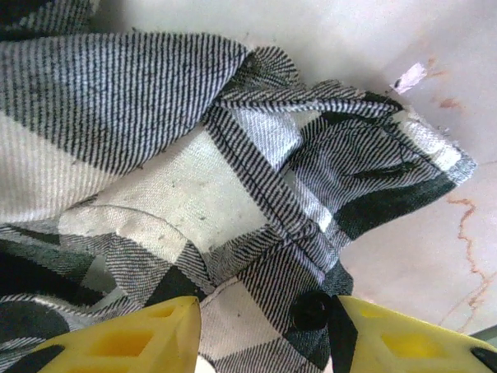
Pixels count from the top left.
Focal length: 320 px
Before approaching the crumpled cuff near (x=248, y=322), how far must I move horizontally and vertically to be lined up? Give it in centimetres. Digits only. Count left and down as positive.
(+0.5, +0.1)
